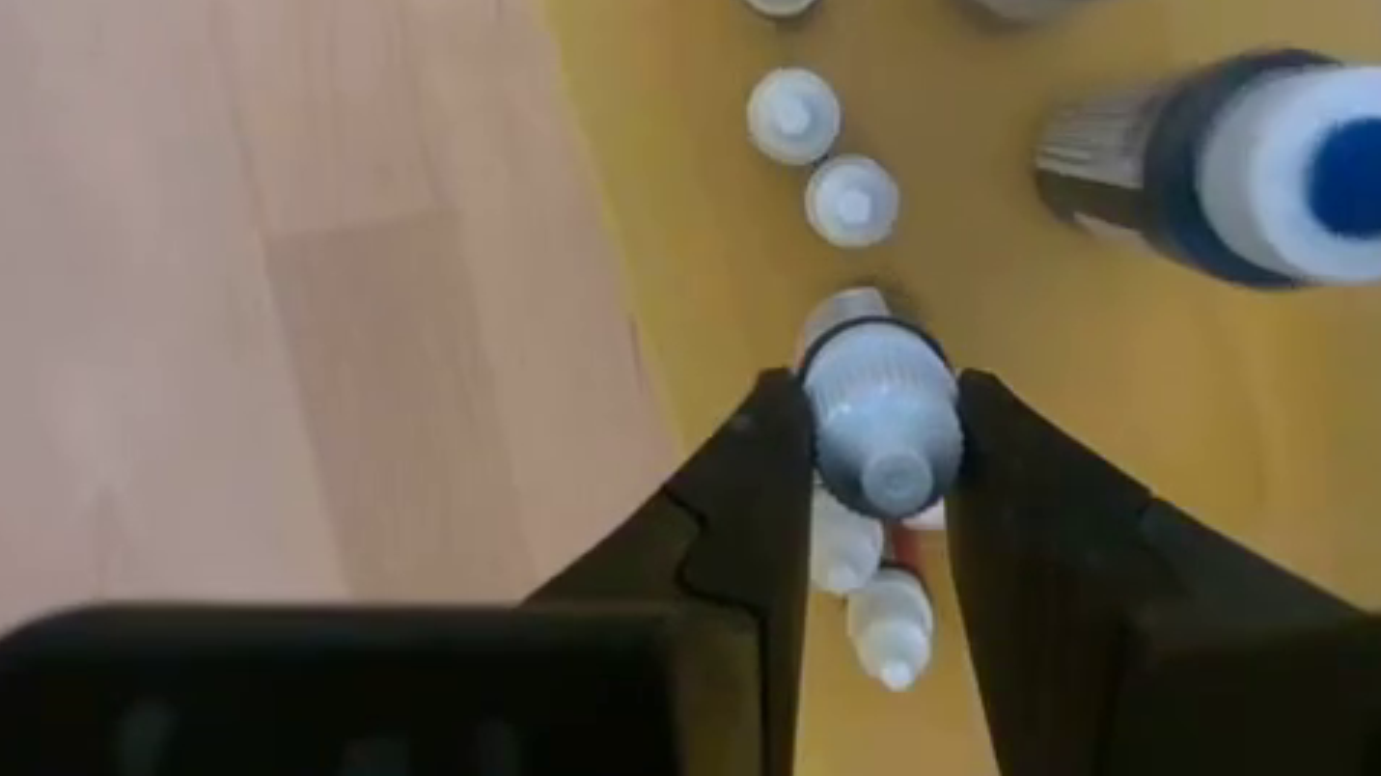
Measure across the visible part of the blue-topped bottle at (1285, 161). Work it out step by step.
Real size ≈ 3.3 cm
Endpoints: (1278, 53), (1294, 285)
Size in the image = √((1294 - 1278)² + (285 - 53)²) = 233 px
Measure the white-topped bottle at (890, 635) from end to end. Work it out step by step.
Real size ≈ 2.4 cm
Endpoints: (890, 568), (890, 687)
Size in the image = 687 - 568 = 119 px
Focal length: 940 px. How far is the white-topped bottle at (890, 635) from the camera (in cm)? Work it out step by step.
Depth = focal length · real size / size in the image = 940 · 2.4 / 119 = 19.0 cm
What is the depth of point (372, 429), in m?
0.23
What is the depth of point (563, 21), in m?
0.21
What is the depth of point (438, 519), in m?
0.23
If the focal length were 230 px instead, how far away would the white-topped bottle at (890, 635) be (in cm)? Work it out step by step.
Depth = focal length · real size / size in the image = 230 · 2.4 / 119 = 4.6 cm
